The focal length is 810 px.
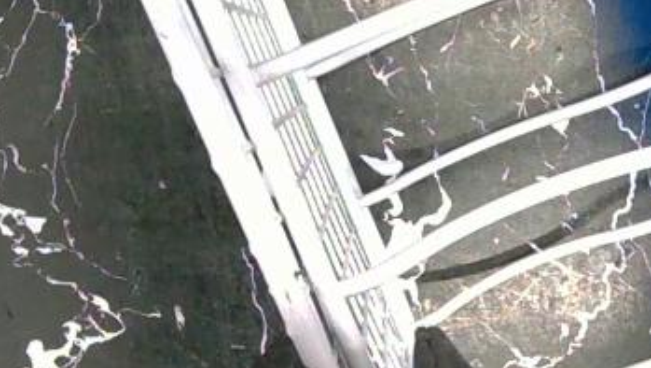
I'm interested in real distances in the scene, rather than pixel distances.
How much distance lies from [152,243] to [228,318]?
3.5 centimetres

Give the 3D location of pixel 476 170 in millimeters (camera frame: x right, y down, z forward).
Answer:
(49, -4, 257)

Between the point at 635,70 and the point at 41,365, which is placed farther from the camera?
the point at 41,365

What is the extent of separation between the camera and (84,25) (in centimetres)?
25.9

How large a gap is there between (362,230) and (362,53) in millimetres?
55

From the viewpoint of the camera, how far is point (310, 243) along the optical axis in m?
0.120

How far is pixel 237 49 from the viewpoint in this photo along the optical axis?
0.122 meters

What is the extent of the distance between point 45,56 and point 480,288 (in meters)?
0.157

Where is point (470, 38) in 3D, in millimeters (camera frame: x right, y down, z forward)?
(46, -45, 252)

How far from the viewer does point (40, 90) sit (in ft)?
0.862

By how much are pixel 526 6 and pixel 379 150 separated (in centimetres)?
6.3

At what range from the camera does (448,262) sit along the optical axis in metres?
0.262

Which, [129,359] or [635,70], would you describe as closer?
[635,70]

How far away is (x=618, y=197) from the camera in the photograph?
25.5 centimetres

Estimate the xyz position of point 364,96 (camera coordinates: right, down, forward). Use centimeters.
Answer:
(1.3, -2.7, 25.7)

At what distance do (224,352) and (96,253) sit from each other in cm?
5.3

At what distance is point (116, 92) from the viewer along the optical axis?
0.858 ft

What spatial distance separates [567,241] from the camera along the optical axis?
259mm

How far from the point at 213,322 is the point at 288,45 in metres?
0.094

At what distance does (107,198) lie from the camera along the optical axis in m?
0.266
